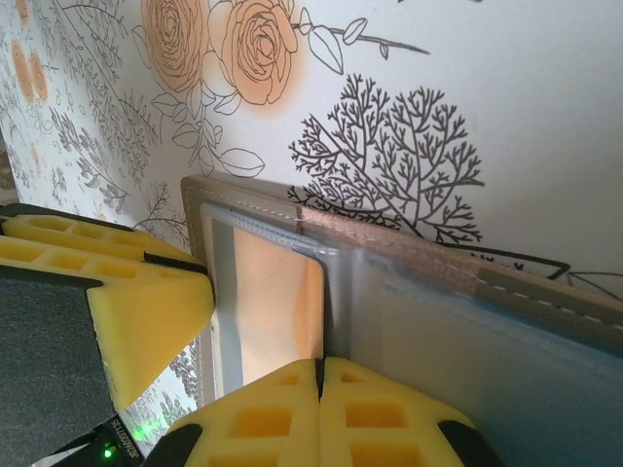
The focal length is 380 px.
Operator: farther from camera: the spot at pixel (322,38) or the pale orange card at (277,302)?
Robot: the pale orange card at (277,302)
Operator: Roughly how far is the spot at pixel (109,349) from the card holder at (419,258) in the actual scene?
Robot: about 7.7 cm
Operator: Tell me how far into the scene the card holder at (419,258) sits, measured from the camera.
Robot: about 7.1 cm
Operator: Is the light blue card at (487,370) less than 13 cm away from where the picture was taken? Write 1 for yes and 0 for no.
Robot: 1
